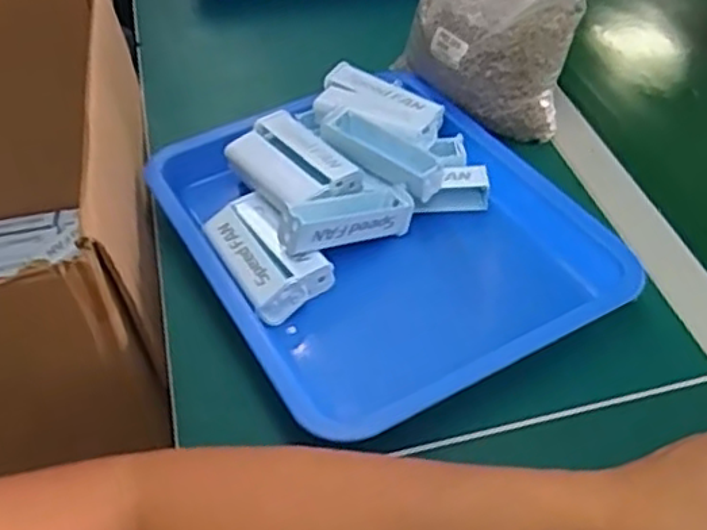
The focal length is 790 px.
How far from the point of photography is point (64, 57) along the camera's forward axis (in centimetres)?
76.5

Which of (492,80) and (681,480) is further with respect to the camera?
(492,80)

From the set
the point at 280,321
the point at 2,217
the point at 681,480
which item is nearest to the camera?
the point at 681,480

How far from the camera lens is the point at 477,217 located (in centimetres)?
63.9

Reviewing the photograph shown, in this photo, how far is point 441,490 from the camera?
0.365 metres

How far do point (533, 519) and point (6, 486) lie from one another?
22.8cm

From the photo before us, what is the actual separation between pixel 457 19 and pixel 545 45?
7.7cm

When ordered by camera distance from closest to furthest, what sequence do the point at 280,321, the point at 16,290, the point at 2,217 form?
the point at 16,290, the point at 280,321, the point at 2,217

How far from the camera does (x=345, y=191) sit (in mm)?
600

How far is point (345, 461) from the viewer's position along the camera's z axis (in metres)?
0.380

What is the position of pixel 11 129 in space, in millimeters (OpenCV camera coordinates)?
(-347, -138, 805)

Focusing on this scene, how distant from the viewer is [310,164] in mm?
609

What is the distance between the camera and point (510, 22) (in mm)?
650

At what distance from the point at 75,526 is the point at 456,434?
0.241 metres

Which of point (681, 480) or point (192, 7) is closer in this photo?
point (681, 480)

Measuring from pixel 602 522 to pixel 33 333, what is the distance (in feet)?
1.144

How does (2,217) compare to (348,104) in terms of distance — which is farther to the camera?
(2,217)

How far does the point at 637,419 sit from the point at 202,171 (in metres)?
0.392

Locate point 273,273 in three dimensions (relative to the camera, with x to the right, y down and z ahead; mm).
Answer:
(-56, 6, 556)

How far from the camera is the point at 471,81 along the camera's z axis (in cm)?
67.5

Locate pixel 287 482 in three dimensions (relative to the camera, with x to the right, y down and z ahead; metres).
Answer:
(-0.030, 0.098, 0.360)

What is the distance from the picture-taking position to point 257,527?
1.136 feet

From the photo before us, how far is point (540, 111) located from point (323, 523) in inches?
17.69
